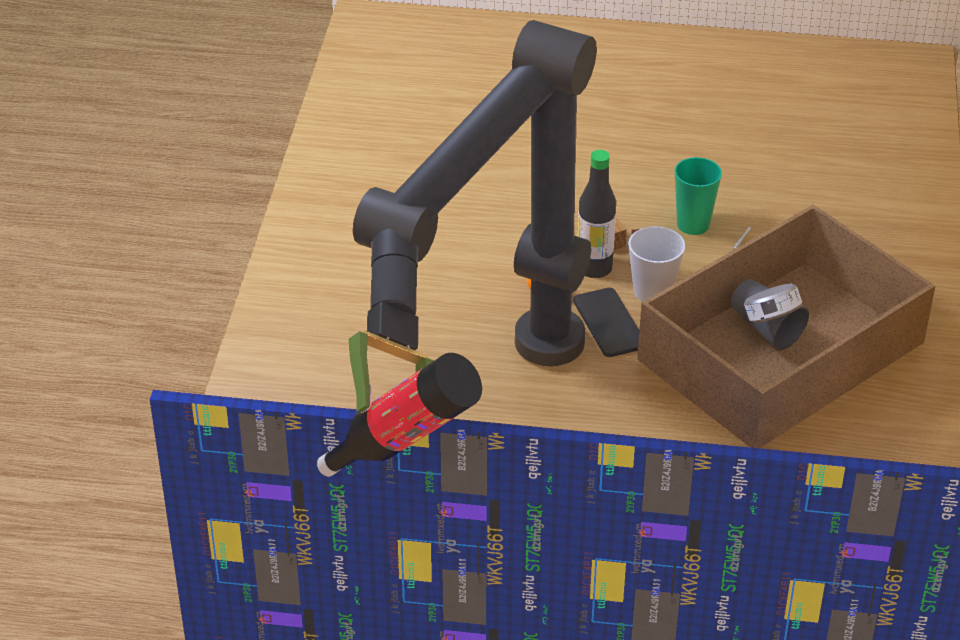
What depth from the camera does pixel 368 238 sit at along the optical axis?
2.87 meters

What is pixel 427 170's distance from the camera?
2854 mm

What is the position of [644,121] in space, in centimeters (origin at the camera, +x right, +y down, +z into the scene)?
(29.7, -35.8, 368.7)

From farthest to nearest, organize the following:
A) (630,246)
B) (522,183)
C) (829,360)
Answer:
(522,183)
(630,246)
(829,360)

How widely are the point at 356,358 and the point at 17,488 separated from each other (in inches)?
59.40

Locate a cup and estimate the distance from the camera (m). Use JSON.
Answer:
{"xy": [696, 193], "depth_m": 3.376}

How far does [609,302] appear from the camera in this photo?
330.8 centimetres

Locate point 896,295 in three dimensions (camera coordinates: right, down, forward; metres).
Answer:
(0.661, -0.039, 3.244)

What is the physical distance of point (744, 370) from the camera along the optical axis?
10.491 feet

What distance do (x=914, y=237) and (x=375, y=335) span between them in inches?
44.27

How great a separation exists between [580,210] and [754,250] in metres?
0.28

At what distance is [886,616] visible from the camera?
297.4cm

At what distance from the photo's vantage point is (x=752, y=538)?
9.522 ft

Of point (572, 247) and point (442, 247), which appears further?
point (442, 247)

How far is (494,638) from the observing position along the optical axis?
3.13 meters

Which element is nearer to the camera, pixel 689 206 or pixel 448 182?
pixel 448 182

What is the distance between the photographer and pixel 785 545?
290.3 centimetres

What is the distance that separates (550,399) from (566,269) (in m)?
0.21
